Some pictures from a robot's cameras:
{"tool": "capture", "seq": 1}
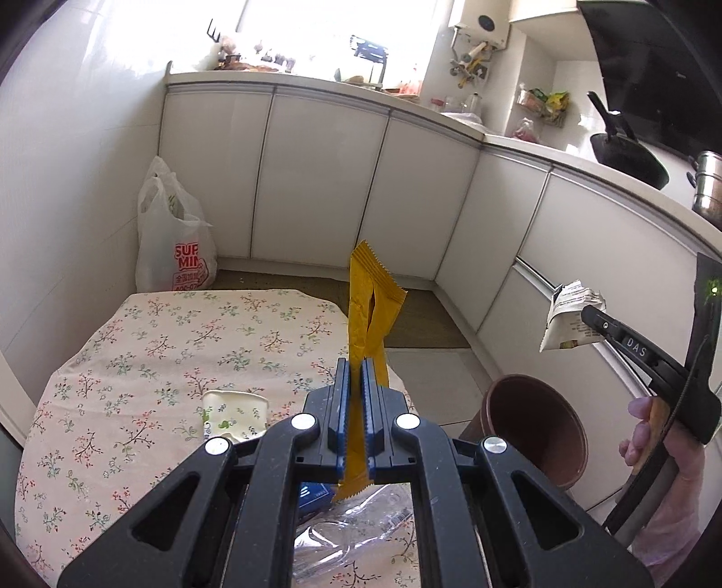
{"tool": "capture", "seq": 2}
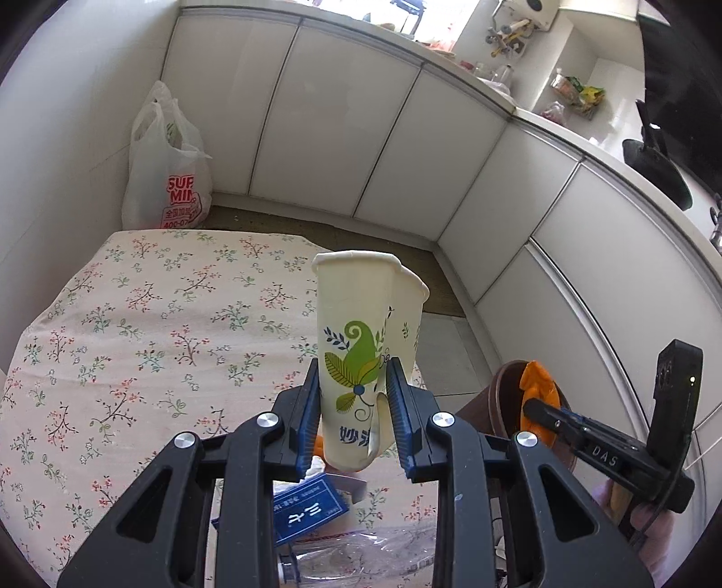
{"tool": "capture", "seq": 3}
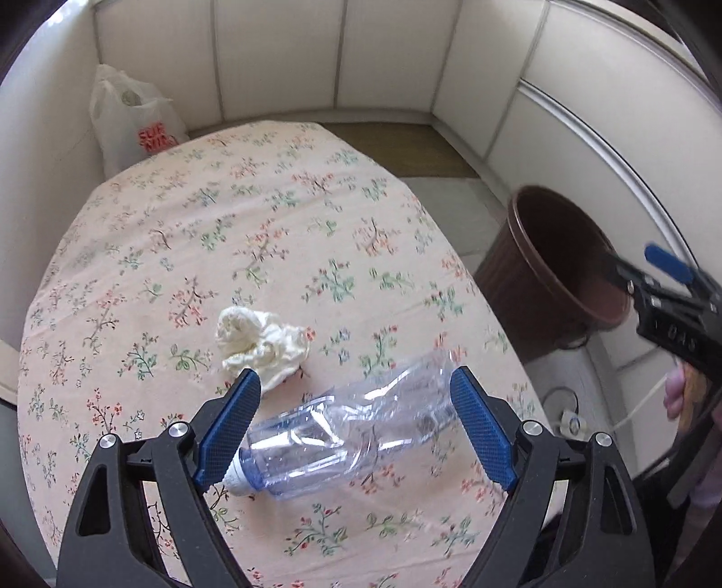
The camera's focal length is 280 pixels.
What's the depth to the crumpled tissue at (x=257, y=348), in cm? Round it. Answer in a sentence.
The crumpled tissue at (x=257, y=348) appears at a camera distance of 20 centimeters.

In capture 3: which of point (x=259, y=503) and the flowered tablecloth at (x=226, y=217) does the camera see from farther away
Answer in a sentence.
Of point (x=259, y=503) and the flowered tablecloth at (x=226, y=217), the one with the larger depth is the flowered tablecloth at (x=226, y=217).

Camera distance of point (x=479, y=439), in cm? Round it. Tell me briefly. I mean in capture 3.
Point (x=479, y=439) has a depth from the camera of 8 centimeters.

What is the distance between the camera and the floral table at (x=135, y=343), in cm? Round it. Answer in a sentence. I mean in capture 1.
The floral table at (x=135, y=343) is at a depth of 35 centimeters.

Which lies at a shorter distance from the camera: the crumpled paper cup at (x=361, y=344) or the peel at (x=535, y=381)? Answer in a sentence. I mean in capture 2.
Comparing the crumpled paper cup at (x=361, y=344) with the peel at (x=535, y=381), the nearer to the camera is the crumpled paper cup.

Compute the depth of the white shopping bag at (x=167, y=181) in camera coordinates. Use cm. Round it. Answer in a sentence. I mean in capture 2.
The distance from the camera to the white shopping bag at (x=167, y=181) comes out to 59 centimeters.

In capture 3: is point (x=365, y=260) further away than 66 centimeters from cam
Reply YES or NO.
NO

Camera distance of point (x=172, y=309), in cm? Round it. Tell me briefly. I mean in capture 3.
In camera coordinates, point (x=172, y=309) has a depth of 23 centimeters.

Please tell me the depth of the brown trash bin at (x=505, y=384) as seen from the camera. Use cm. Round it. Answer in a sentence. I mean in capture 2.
The z-distance from the camera to the brown trash bin at (x=505, y=384) is 50 centimeters.

